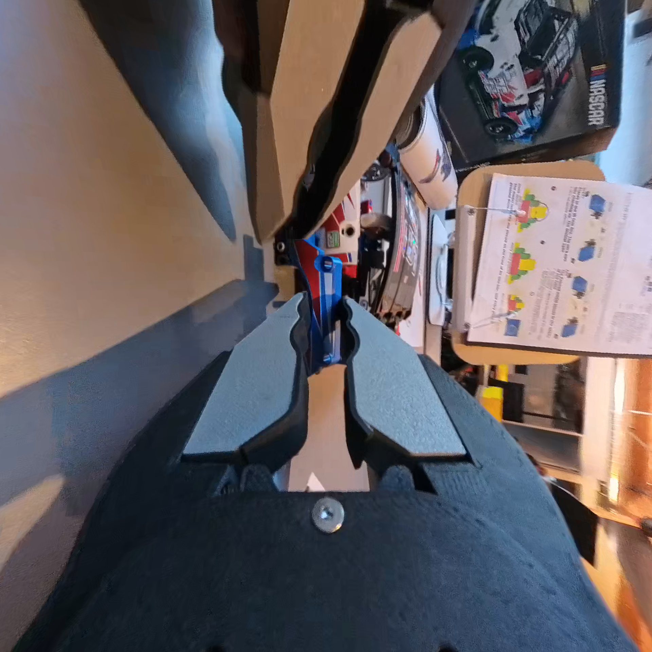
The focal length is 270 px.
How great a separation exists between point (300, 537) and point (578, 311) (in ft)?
2.04

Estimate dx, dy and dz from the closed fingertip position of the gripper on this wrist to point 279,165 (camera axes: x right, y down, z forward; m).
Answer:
(-0.017, -0.045, -0.051)

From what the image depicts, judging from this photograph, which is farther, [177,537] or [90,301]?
[90,301]

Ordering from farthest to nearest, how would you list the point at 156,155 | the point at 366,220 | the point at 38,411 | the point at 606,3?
the point at 606,3 → the point at 366,220 → the point at 156,155 → the point at 38,411

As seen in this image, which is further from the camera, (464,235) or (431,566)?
(464,235)

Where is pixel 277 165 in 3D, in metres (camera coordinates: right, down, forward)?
(-0.018, -0.060, 0.102)

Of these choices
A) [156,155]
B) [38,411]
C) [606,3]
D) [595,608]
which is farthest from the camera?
[606,3]

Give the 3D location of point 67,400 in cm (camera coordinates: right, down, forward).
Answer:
(-8.9, 2.6, 9.5)

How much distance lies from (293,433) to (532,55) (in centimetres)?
73.2

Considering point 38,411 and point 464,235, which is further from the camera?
point 464,235

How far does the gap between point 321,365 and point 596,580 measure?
7380mm

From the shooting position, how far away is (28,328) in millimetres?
86

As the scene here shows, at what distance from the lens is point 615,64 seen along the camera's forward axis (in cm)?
41.3

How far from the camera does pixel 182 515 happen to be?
1.95 inches

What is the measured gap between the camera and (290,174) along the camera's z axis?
4.20 inches

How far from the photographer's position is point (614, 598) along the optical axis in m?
4.30

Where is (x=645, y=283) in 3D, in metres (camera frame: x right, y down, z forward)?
(0.569, -0.077, 0.488)

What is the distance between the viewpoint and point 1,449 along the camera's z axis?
8.2cm

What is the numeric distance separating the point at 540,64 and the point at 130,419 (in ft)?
2.45

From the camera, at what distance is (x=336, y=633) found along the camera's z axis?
0.04m

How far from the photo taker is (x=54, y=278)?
9.1 cm

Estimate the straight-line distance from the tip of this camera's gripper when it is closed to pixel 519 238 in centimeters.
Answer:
47.2

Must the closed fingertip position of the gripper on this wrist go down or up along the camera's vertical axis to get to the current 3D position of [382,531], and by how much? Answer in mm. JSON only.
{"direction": "down", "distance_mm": 50}

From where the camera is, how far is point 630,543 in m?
4.53

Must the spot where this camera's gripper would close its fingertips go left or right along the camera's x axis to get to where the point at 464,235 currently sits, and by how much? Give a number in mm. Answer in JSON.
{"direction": "right", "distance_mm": 233}

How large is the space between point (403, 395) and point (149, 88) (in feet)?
0.51

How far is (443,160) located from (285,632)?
0.47 metres
